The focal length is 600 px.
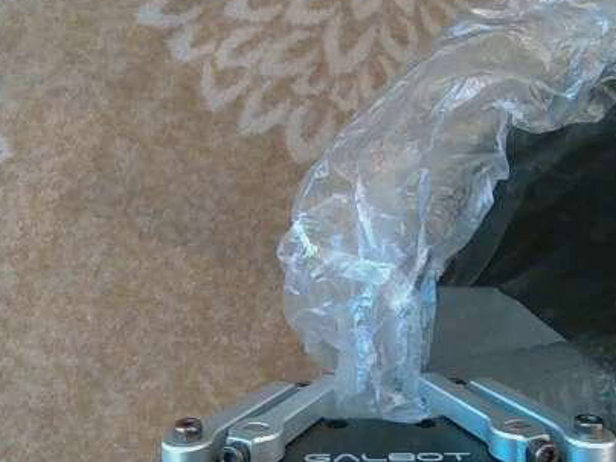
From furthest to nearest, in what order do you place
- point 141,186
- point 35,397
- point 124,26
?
point 124,26 > point 141,186 > point 35,397

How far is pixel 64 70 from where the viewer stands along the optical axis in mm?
502

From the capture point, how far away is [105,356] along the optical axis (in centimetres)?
43.6

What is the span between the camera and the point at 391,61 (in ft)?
1.768

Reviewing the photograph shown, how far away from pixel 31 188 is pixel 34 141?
0.131 ft

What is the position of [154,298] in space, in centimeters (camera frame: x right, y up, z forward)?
(-11.3, -5.0, 45.3)

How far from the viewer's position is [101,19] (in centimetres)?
52.1

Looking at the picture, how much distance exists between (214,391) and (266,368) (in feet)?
0.132

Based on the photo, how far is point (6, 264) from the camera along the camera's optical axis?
44.9 centimetres

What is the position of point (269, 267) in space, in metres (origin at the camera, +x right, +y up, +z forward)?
(-0.030, -0.028, 0.469)

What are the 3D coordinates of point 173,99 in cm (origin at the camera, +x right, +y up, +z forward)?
(-11.1, 10.9, 50.4)

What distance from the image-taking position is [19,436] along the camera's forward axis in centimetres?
41.5

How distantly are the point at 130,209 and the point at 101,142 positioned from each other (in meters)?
0.062

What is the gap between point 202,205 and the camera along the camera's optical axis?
47.8 centimetres

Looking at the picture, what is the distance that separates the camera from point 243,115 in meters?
0.506

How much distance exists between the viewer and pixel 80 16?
52.0cm

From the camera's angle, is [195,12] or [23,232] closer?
[23,232]

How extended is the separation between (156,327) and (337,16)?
1.041ft

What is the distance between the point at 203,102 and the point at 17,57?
6.13 inches

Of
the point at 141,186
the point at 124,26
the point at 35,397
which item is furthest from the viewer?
the point at 124,26

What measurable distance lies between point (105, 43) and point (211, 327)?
259 mm

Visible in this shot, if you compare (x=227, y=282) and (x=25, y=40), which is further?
(x=25, y=40)
